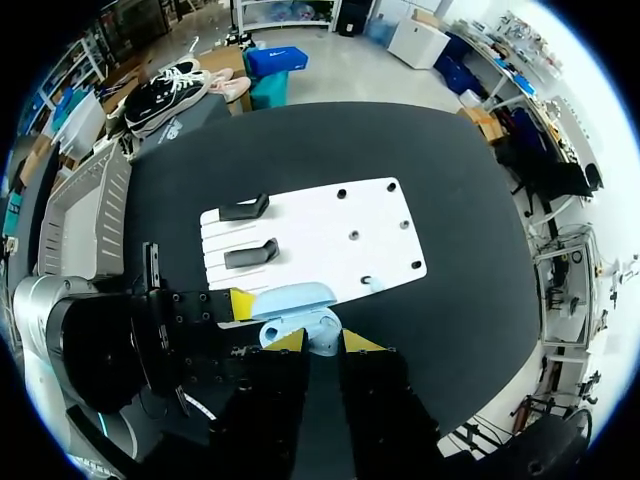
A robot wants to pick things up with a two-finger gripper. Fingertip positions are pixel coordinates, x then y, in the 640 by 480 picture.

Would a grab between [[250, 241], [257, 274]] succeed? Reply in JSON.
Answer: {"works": false, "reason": "blocked"}

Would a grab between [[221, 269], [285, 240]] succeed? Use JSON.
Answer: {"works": true}

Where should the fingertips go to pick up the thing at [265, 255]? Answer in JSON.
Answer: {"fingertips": [[222, 258], [287, 253]]}

